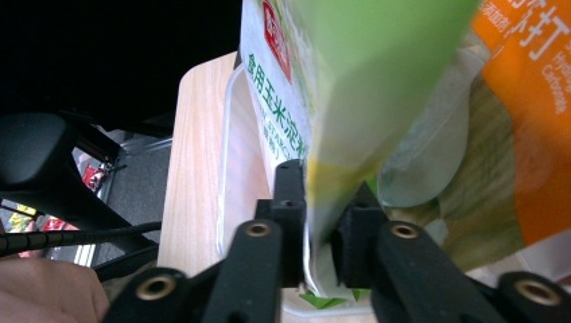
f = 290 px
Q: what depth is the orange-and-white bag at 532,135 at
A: 90 millimeters
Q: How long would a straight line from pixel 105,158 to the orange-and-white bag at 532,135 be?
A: 1407 millimeters
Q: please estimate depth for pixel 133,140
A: 1306 millimeters
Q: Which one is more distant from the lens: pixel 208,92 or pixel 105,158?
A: Pixel 105,158
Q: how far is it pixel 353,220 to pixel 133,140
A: 1418 millimeters
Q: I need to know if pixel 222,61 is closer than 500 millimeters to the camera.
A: Yes
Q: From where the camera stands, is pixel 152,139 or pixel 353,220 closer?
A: Pixel 353,220
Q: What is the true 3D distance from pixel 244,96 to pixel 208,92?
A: 163 millimeters
